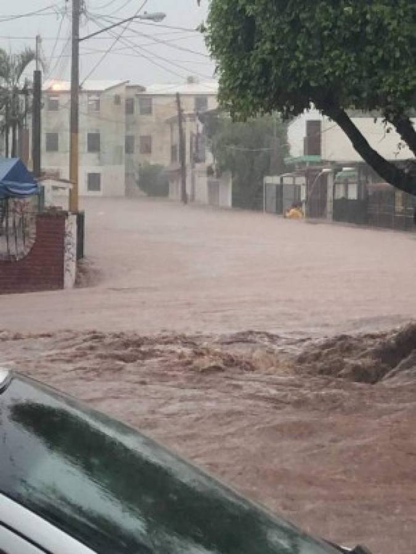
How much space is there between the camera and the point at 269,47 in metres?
8.91

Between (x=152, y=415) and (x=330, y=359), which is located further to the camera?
(x=330, y=359)

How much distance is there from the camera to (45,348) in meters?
12.8

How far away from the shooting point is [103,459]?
2.46 m

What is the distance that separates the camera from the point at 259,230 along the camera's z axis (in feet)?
141

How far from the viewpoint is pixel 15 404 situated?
8.30ft

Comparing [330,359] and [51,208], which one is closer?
[330,359]

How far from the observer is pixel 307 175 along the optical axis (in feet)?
186

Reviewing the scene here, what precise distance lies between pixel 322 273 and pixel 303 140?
132 ft

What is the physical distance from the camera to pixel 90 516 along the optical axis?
2070 millimetres

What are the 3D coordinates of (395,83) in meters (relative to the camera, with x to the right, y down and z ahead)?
(1.57, -1.63, 8.48)

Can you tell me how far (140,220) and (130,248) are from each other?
60.1ft

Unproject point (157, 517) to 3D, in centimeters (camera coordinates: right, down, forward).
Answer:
(-11, 53, 221)

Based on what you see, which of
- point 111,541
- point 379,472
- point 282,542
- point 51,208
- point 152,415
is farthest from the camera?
point 51,208

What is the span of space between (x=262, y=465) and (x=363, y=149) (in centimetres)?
440

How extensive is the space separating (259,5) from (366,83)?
1.20m

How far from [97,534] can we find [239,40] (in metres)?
7.92

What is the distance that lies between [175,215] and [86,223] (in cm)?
1202

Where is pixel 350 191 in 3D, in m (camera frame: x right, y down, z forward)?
(7.23, -4.37, 51.34)

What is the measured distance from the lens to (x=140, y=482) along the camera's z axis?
2.41 metres

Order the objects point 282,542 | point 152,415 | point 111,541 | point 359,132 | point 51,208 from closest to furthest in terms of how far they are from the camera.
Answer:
point 111,541 → point 282,542 → point 152,415 → point 359,132 → point 51,208

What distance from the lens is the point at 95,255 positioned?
2827 cm

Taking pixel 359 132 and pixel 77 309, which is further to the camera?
pixel 77 309
